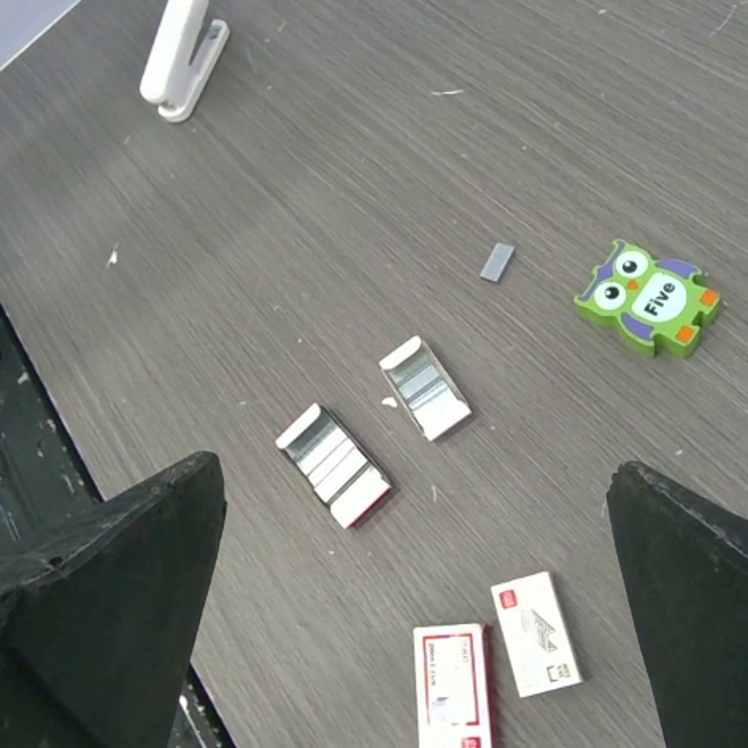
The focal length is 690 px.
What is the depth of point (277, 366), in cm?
46.1
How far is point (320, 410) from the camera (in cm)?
42.2
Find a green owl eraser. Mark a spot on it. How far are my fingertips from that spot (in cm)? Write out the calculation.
Where the fingertips would meet: at (409, 459), depth ≈ 14.9 cm
Green owl eraser: at (648, 299), depth ≈ 38.1 cm
Ahead = object depth - fingertip depth = 38.1 - 14.9 = 23.2 cm
Right of the fingertips ≈ 12.8 cm
Down from the fingertips ≈ -6.0 cm
Total distance = √(ahead² + right² + down²) = √(23.2² + 12.8² + (-6.0)²) = 27.2 cm
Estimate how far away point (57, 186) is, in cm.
60.1
